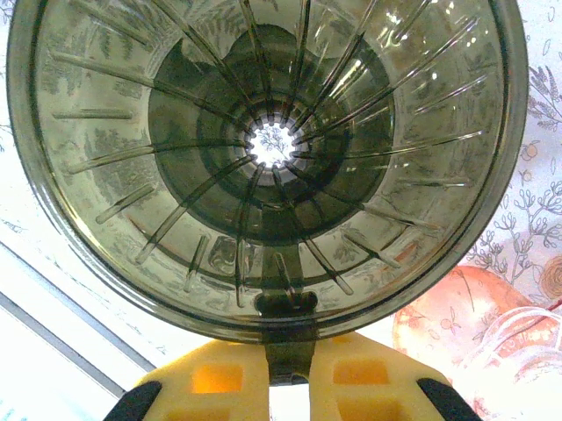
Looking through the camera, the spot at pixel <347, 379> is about 70 mm away.
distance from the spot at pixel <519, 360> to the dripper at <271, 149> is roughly 167 mm
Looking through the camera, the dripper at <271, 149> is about 147 mm away.
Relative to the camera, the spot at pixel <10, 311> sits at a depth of 252 mm.
